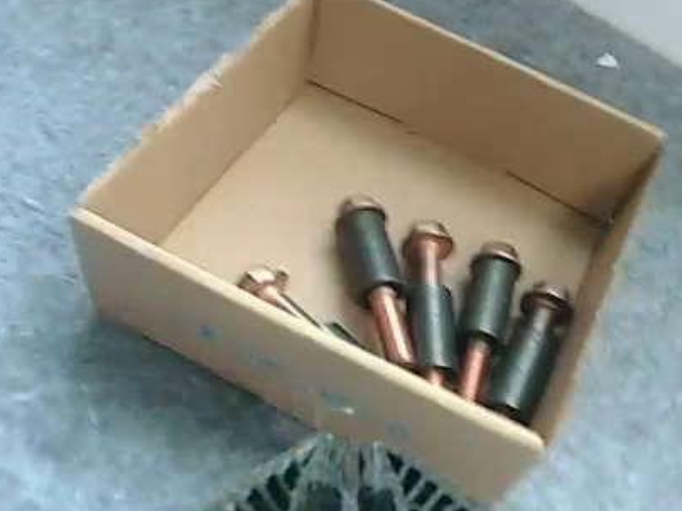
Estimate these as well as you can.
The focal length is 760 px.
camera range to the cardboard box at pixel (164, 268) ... 22.3 centimeters
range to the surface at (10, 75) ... 33.3 centimeters
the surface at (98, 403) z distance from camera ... 24.7 centimeters
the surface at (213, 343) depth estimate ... 24.3 centimeters
